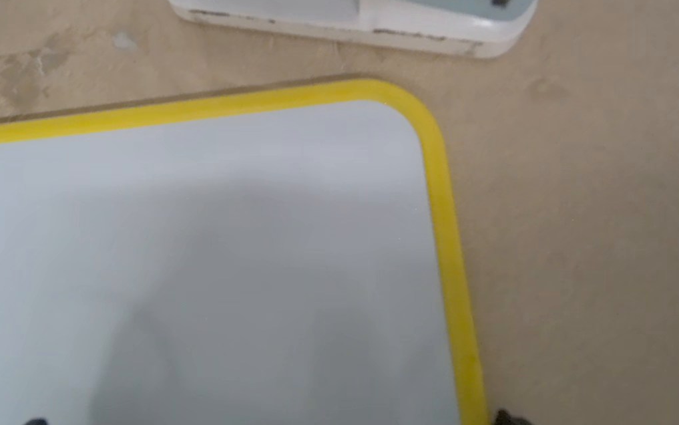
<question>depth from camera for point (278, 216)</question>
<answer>12.1 centimetres from the camera.</answer>
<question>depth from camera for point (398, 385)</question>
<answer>11.0 centimetres from the camera.</answer>
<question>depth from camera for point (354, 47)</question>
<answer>13.5 centimetres from the camera.</answer>
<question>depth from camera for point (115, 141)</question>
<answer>12.7 centimetres from the camera.</answer>
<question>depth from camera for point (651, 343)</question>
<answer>11.4 centimetres from the camera.</answer>
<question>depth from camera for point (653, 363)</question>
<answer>11.3 centimetres from the camera.</answer>
